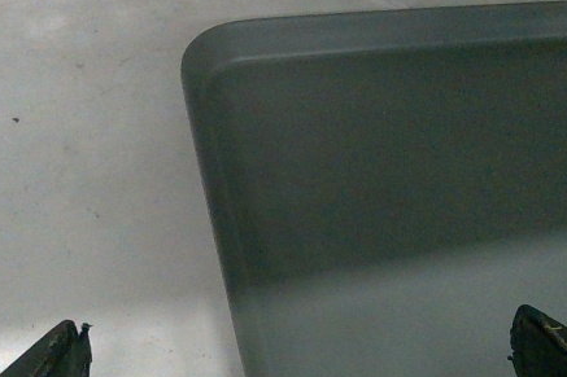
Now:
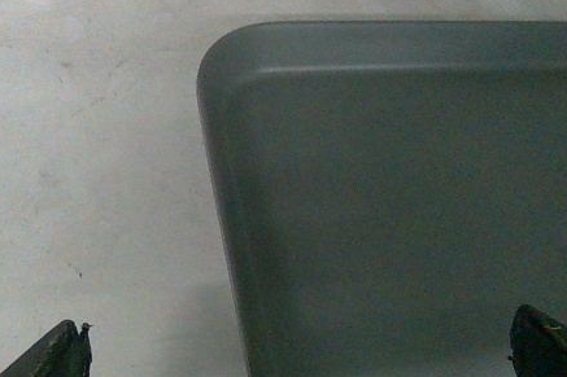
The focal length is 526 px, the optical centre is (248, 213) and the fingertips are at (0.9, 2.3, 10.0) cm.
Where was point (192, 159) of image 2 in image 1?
[182, 132]
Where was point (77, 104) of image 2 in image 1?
[89, 94]
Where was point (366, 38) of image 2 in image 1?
[321, 29]
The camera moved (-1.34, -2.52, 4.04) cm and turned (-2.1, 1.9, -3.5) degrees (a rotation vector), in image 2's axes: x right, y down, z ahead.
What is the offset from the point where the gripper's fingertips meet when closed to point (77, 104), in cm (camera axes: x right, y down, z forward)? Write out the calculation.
Match in image 1: (89, 94)
Lens distortion: small
With the camera's turn undone = (89, 94) rotated by (2.1, -1.9, 3.5) degrees = (77, 62)
Parallax in y = 62 - 104 = -42 px
Pixels from centre = 62 - 213 = -151 px
Depth = (focal length * move down - pixels from centre * move ahead) / parallax = (526 * (-2.52) - (-151) * 4.04) / (-42) = (-1325.52 - (-610.04)) / (-42) = -715.48 / (-42) = 17.0 cm
Right of the camera = (x - centre x) * depth / focal length = (77 - 248) * 17.0 / 526 = -5.5 cm
Down from the camera = (y - centre y) * depth / focal length = (104 - 213) * 17.0 / 526 = -3.5 cm
From the fingertips = (right, down, depth) - fingertips = (-5.5, -3.5, 17.0) - (0.9, 2.3, 10.0) = (-6.4, -5.8, 7.0) cm
Would the fingertips close on that exact spot? no
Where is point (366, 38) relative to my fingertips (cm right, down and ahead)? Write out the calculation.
Match in image 1: (321, 29)
Lens distortion: small
With the camera's turn undone = (321, 29) rotated by (2.1, -1.9, 3.5) degrees = (316, 12)
Parallax in x = 316 - 366 = -50 px
Pixels from centre = 316 - 248 = 68 px
Depth = (focal length * move right - pixels from centre * move ahead) / parallax = (526 * (-1.34) - 68 * 4.04) / (-50) = (-704.84 - 274.72) / (-50) = -979.56 / (-50) = 19.6 cm
Right of the camera = (x - centre x) * depth / focal length = (366 - 248) * 19.6 / 526 = 4.4 cm
Down from the camera = (y - centre y) * depth / focal length = (38 - 213) * 19.6 / 526 = -6.5 cm
From the fingertips = (right, down, depth) - fingertips = (4.4, -6.5, 19.6) - (0.9, 2.3, 10.0) = (3.5, -8.8, 9.6) cm
Would the fingertips close on that exact spot? no
